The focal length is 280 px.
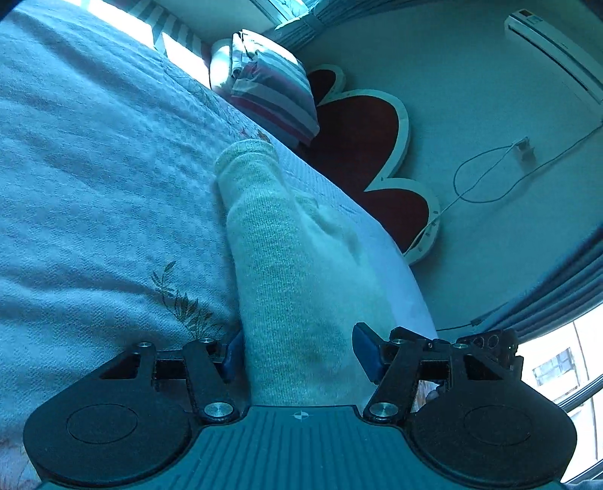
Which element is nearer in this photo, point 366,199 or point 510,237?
point 510,237

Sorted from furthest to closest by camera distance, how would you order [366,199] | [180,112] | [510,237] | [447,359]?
1. [366,199]
2. [510,237]
3. [180,112]
4. [447,359]

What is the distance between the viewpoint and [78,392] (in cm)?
5.5

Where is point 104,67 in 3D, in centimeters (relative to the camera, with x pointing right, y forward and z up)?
(-14.0, 12.6, 13.9)

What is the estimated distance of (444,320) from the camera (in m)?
1.06

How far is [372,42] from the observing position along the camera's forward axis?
1.42 metres

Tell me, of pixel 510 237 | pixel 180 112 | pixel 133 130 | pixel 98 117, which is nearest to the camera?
pixel 98 117

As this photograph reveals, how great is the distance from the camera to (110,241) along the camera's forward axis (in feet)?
0.35

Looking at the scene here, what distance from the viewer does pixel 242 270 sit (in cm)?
14.2

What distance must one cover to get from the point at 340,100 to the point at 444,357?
1.67 m

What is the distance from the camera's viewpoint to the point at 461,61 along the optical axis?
3.646 ft

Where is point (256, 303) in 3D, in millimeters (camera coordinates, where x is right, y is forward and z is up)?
(-22, 133, -20)

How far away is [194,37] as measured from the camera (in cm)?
110.4

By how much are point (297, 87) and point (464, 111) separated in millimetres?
846

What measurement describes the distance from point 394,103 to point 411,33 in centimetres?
71.8

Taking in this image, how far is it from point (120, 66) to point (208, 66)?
1.28 m

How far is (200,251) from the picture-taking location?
0.486 feet

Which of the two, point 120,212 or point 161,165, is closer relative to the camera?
point 120,212

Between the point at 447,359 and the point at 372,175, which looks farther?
the point at 372,175

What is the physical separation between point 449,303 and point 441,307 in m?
0.04

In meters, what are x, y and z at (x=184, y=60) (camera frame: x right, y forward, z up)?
(-0.492, 0.882, 0.848)

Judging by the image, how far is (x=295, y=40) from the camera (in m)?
1.34

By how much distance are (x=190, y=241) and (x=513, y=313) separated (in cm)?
110.7
